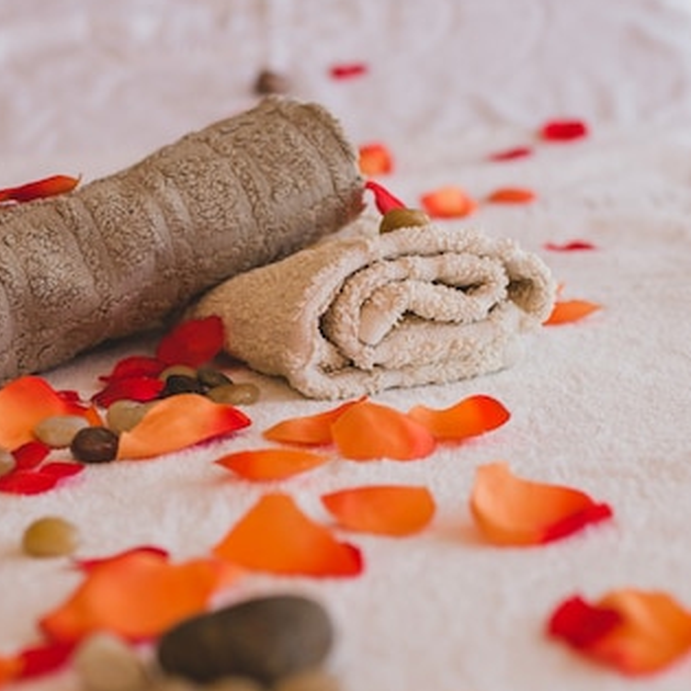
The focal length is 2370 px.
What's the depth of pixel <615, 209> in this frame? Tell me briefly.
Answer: About 128.5 cm from the camera.
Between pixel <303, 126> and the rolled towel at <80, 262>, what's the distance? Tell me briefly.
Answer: Around 15.4 cm, point to point.
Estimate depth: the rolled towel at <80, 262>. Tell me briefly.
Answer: Somewhere near 106.1 cm.
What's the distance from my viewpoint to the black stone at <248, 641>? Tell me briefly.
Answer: 74.3 cm.
